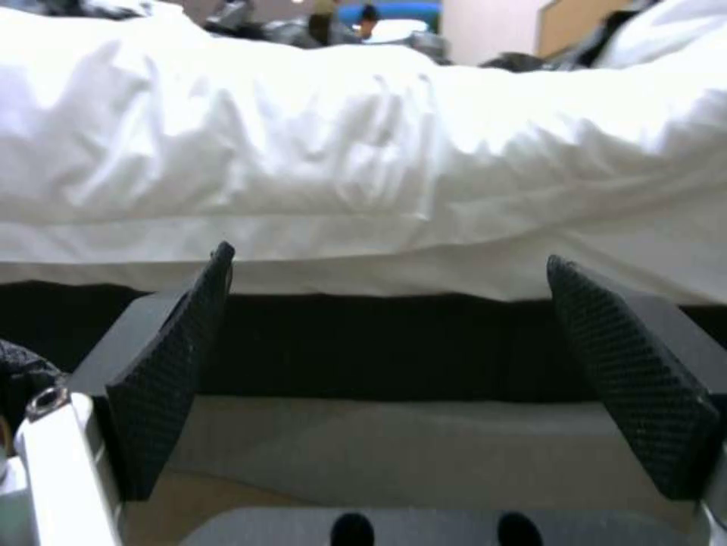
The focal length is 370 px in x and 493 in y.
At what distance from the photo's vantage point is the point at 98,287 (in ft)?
1.476

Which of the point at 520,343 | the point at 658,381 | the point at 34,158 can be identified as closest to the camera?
the point at 658,381

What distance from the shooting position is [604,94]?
0.487 m

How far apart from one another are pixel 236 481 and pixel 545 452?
1.607ft

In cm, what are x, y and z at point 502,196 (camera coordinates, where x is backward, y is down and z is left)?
(-45.3, -6.4, -16.8)

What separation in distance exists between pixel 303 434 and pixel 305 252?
0.238 m

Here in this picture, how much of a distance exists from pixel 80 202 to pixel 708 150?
77.9 centimetres

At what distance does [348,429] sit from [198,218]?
0.999 feet

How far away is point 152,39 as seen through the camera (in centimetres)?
44.9

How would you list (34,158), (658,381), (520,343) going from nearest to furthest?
1. (658,381)
2. (34,158)
3. (520,343)

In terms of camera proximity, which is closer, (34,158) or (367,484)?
(34,158)

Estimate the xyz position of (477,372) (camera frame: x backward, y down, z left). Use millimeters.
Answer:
(-551, 117, -168)

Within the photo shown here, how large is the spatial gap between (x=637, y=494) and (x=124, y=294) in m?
0.756

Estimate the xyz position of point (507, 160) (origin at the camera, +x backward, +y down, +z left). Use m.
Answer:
(-0.445, -0.096, -0.170)

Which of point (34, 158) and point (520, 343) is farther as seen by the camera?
point (520, 343)

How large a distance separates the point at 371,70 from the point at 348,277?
198 millimetres

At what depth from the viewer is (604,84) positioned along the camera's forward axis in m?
0.498

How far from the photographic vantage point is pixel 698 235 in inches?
21.09

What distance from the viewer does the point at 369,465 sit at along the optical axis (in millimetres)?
562

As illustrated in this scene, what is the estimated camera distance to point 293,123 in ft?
1.454

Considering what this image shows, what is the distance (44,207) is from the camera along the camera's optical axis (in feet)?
1.328

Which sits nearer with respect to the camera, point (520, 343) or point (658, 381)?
point (658, 381)

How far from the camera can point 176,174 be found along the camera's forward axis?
0.424 meters
